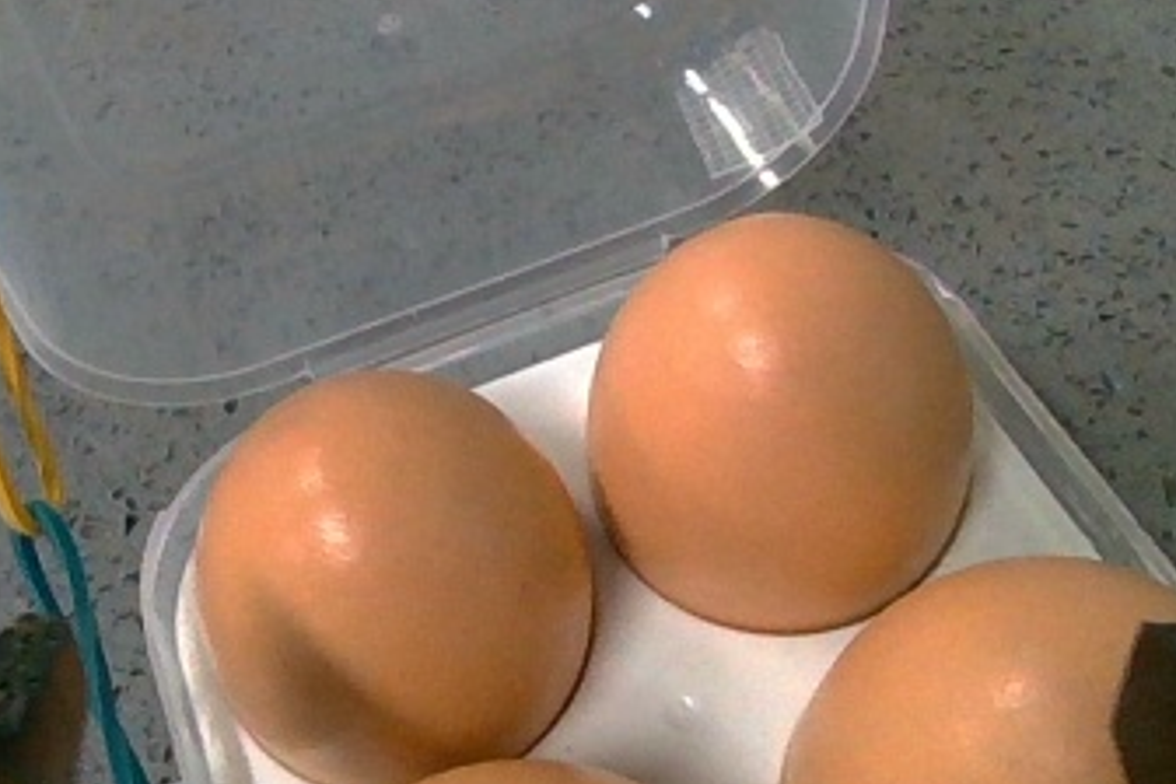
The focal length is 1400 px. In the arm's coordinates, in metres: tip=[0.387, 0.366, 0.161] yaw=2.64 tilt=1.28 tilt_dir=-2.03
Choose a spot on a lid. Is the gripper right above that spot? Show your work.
Lid: pixel (257, 78)
Spot straight below the gripper: (586, 763)
Error right in the image ≈ -0.052 m
Error up in the image ≈ 0.146 m
Image right, in the arm's axes = (cos(yaw), sin(yaw)) = (cos(2.64), sin(2.64)) = (-0.877, 0.481)
Image up, in the arm's axes = (-sin(yaw), cos(yaw)) = (-0.481, -0.877)
Move = error right × image right + error up × image up = -0.052 × (-0.877, 0.481) + 0.146 × (-0.481, -0.877) = (-0.025, -0.153) m
Goal = tip + move = (0.387, 0.366) + (-0.025, -0.153) = (0.362, 0.213) m
Length of the move = √((-0.025)² + (-0.153)²) = 0.155 m
Lined up (within 0.02 m)? 0.155 ≥ 0.02, so no
